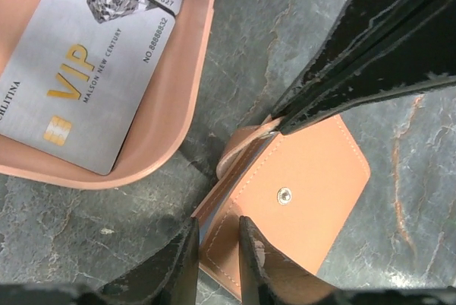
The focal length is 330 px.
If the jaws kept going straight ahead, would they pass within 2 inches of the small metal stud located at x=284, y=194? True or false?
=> True
